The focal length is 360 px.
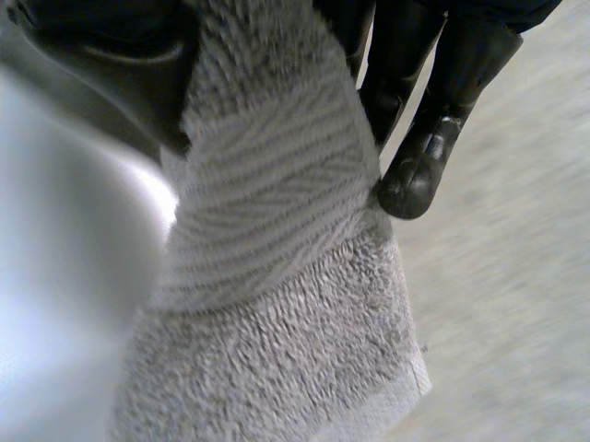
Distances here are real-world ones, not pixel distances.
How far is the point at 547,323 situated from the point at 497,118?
0.967 feet

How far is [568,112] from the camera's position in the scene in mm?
499

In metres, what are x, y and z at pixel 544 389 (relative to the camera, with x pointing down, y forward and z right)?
(0.224, 0.469, 0.330)

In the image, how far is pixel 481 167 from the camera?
0.531m

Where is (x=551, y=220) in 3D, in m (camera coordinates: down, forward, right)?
(0.003, 0.490, 0.354)

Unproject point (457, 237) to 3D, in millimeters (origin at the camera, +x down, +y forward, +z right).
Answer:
(28, 531, 243)

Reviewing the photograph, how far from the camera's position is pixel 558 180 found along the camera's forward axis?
493 millimetres

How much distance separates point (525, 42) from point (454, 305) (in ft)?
1.311

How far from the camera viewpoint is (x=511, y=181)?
514 mm

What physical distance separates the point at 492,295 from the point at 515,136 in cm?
23.0

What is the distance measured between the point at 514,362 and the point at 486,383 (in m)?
0.048

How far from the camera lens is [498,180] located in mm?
520

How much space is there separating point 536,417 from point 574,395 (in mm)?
55

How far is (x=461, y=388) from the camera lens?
50.4cm

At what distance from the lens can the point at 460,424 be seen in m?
0.499

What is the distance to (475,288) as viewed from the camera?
0.513 meters

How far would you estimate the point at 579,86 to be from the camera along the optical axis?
49.8cm

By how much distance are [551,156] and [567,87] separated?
9.9 centimetres
